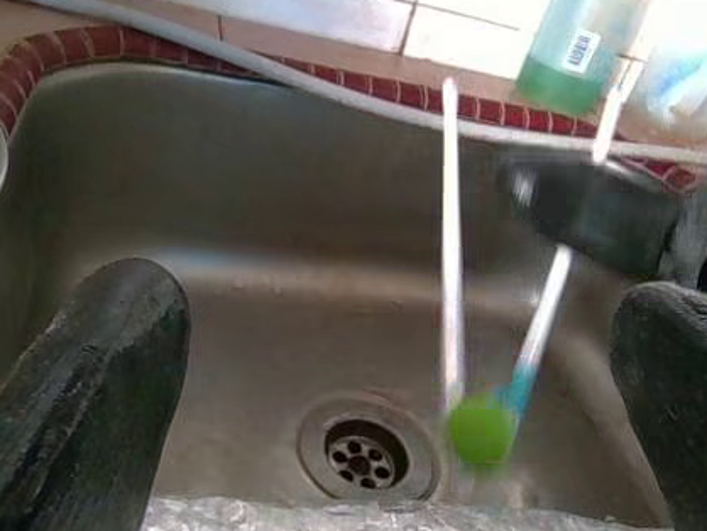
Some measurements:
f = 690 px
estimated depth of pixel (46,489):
5.9 centimeters
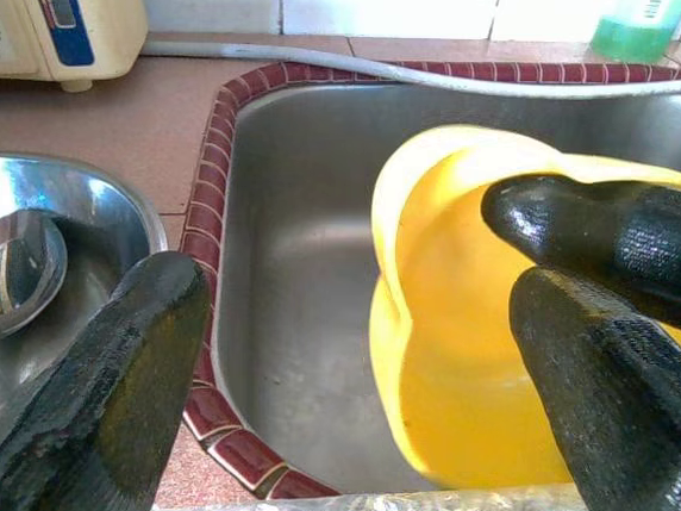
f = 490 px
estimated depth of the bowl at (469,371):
14.6 centimeters
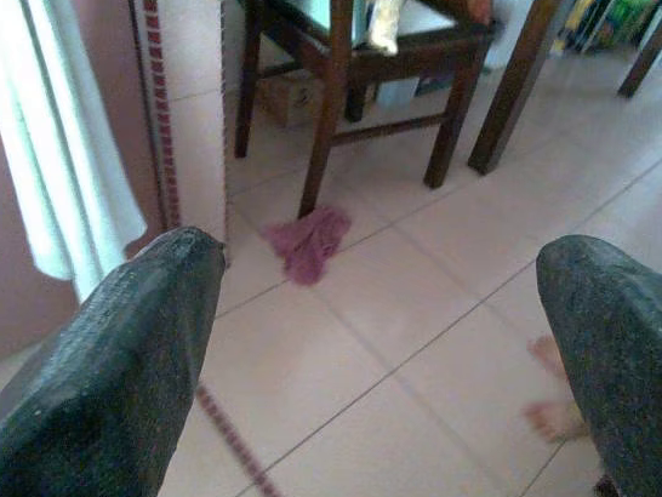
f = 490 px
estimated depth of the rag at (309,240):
109.4 centimeters
